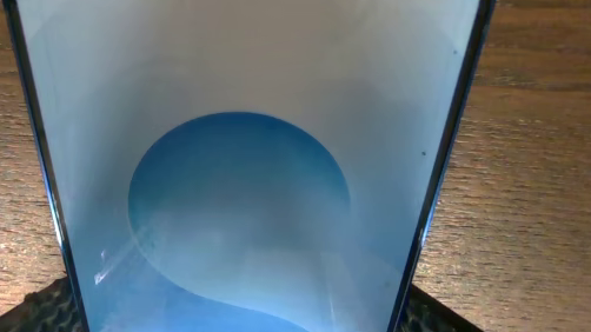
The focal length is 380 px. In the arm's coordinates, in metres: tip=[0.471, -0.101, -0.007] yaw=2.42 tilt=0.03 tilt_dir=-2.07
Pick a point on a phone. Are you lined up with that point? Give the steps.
Phone: pixel (246, 79)
Going straight down, the gripper lands at: (241, 301)
Gap right in the picture ≈ 0.001 m
Gap up in the picture ≈ 0.058 m
Picture right, in the arm's axes = (cos(yaw), sin(yaw)) = (cos(2.42), sin(2.42)) = (-0.751, 0.661)
Picture up, in the arm's axes = (-sin(yaw), cos(yaw)) = (-0.661, -0.751)
Move = gap right · picture right + gap up · picture up = 0.001 · (-0.751, 0.661) + 0.058 · (-0.661, -0.751) = (-0.039, -0.043) m
Target = tip + move = (0.471, -0.101) + (-0.039, -0.043) = (0.432, -0.144) m
Length of the move = √((-0.039)² + (-0.043)²) = 0.058 m
Lined up (within 0.02 m)? 0.058 ≥ 0.02, so no
